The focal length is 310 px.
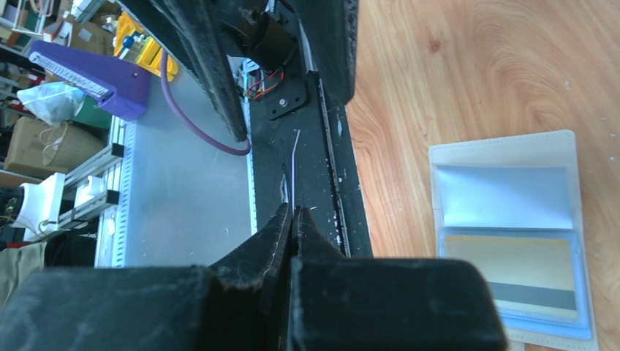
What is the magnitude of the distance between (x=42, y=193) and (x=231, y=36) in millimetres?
752

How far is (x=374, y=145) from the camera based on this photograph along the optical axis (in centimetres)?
34.7

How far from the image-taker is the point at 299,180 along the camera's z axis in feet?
1.29

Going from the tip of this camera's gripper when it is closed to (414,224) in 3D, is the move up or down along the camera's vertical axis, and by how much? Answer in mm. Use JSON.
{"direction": "down", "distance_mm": 31}

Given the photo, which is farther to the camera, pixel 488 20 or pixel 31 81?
pixel 31 81

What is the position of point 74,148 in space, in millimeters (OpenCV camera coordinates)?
(-2050, -226, 2737)

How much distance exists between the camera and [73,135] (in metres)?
2.73

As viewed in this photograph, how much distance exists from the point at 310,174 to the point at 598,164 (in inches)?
10.42

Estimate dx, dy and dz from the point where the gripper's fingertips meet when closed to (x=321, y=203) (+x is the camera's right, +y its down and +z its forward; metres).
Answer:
(0.023, 0.017, 0.220)

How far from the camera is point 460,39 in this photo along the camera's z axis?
31.8 cm

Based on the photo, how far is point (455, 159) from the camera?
27.1cm

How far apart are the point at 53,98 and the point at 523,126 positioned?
11.041ft

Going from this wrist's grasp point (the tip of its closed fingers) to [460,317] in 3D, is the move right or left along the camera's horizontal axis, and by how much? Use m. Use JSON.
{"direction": "right", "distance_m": 0.021}

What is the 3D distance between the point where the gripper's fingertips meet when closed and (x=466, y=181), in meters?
0.18

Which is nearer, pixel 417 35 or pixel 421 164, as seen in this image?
pixel 421 164

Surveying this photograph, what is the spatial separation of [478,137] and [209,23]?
270 millimetres

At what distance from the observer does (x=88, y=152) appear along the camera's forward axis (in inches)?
110.61

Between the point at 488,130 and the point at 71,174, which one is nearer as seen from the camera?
the point at 488,130

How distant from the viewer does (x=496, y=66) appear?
29.2 centimetres

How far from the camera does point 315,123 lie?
15.86 inches

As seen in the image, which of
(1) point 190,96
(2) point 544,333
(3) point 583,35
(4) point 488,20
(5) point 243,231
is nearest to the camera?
(2) point 544,333

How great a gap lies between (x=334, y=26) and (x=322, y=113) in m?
0.29

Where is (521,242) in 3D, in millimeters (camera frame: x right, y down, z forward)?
(167, 53, 241)

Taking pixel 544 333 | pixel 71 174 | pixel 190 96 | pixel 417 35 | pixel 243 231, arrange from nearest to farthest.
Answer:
pixel 544 333, pixel 417 35, pixel 243 231, pixel 190 96, pixel 71 174

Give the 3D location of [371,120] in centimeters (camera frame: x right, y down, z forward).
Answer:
(7.3, -6.1, 35.8)

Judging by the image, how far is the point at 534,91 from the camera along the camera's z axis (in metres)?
0.27

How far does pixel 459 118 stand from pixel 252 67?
331 millimetres
